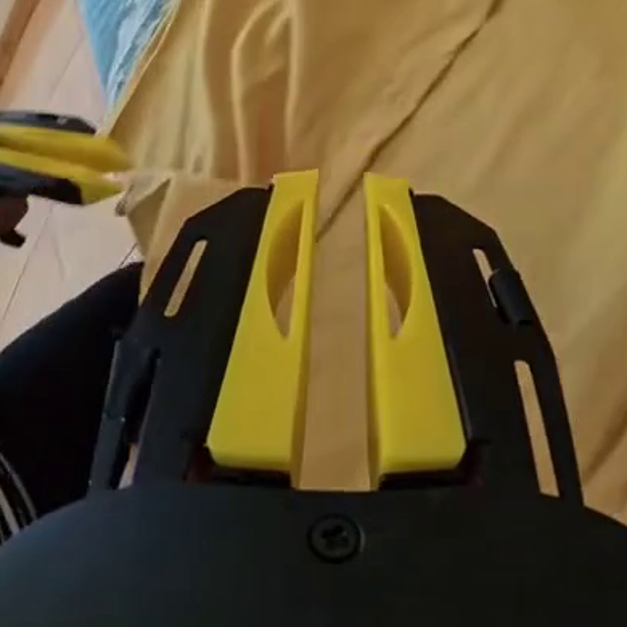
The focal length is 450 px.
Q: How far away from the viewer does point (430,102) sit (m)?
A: Close to 0.238 metres.
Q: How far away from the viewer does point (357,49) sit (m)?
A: Close to 0.265 metres.
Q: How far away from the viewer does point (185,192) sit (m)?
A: Close to 0.355 metres.
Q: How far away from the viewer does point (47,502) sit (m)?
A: Close to 0.463 metres.
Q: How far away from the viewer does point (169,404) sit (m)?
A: Close to 0.072 metres.
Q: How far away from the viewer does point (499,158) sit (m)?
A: Close to 0.222 metres.
